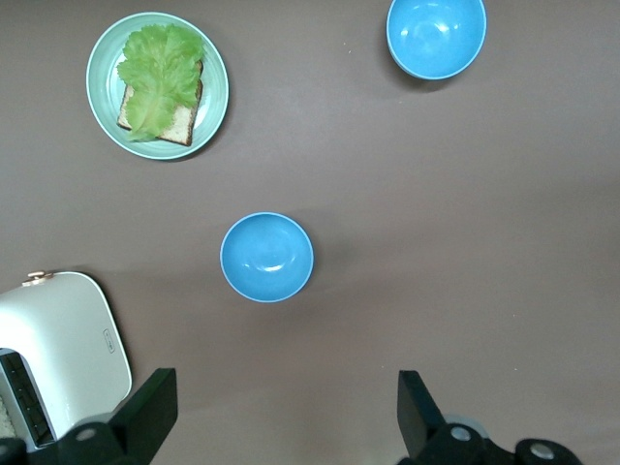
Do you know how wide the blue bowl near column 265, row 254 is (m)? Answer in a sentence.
The span of the blue bowl near column 265, row 254 from edge to edge is 0.137 meters.
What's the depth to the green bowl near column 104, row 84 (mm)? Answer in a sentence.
The green bowl near column 104, row 84 appears at a camera distance of 540 millimeters.
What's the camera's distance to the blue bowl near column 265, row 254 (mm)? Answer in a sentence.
The blue bowl near column 265, row 254 has a depth from the camera of 591 millimeters.
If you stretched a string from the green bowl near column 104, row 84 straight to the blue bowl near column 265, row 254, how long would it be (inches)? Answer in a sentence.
The real-world distance between the green bowl near column 104, row 84 and the blue bowl near column 265, row 254 is approximately 13.4 inches.
